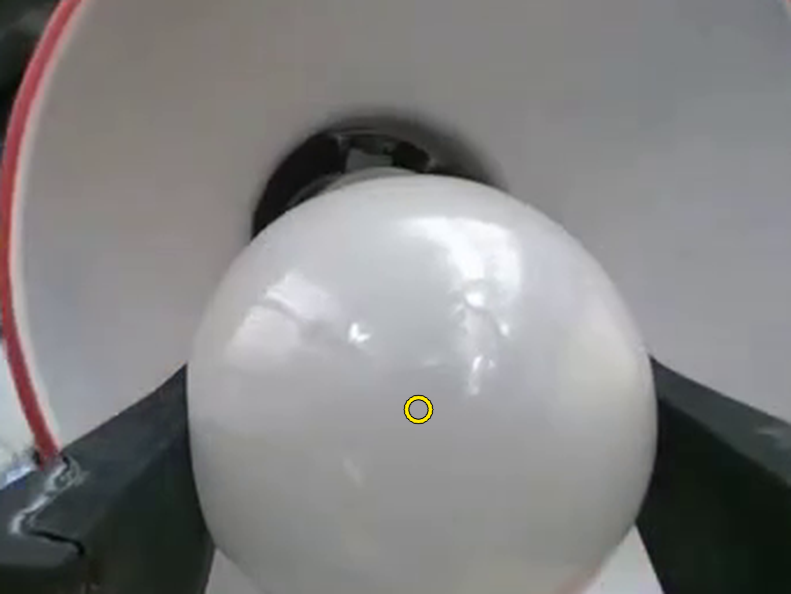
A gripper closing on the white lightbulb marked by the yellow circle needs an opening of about 5.4 cm.
